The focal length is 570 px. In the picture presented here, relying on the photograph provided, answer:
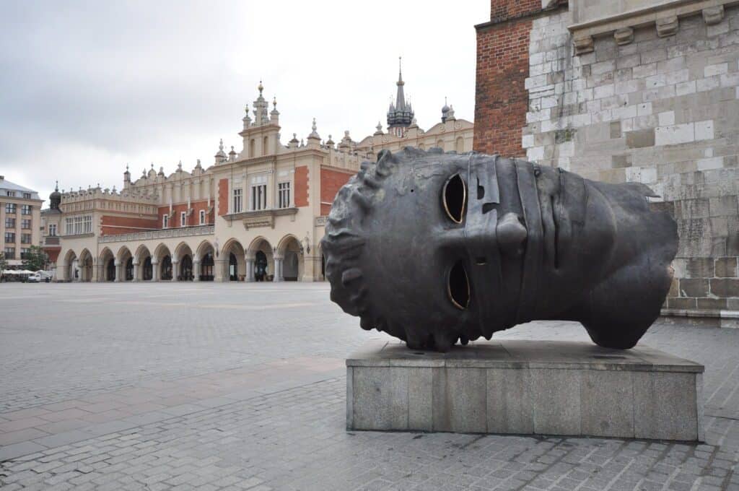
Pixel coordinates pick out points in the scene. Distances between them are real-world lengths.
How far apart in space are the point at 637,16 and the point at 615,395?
8733 mm

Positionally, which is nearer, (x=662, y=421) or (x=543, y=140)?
(x=662, y=421)

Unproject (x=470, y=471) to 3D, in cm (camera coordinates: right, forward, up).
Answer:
(53, 299, -119)

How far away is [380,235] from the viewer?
143 inches

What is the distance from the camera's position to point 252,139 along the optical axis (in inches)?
1886

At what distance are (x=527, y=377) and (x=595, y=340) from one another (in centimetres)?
89

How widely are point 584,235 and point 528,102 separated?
8541mm

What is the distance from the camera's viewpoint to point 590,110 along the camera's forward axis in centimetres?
1069

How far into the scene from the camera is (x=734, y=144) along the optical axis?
9.39m

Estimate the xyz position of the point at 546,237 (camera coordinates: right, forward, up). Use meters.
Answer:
(1.09, 3.50, 0.05)

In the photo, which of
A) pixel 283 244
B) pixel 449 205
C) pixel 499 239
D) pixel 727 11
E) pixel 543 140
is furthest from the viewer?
pixel 283 244

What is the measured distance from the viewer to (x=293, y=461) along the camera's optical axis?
319cm

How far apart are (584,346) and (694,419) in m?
1.02

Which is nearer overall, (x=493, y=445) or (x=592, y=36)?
(x=493, y=445)

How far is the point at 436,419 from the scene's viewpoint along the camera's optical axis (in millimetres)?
3701

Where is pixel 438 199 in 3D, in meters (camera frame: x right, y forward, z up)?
(0.44, 3.64, 0.29)

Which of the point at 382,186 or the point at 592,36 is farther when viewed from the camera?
the point at 592,36

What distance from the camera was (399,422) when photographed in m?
3.74

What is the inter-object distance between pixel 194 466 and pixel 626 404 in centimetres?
261

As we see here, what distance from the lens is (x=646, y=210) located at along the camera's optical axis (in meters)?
3.84

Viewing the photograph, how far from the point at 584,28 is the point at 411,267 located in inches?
349

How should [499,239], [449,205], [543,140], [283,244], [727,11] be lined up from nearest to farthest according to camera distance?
[499,239]
[449,205]
[727,11]
[543,140]
[283,244]

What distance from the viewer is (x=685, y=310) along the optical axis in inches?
382
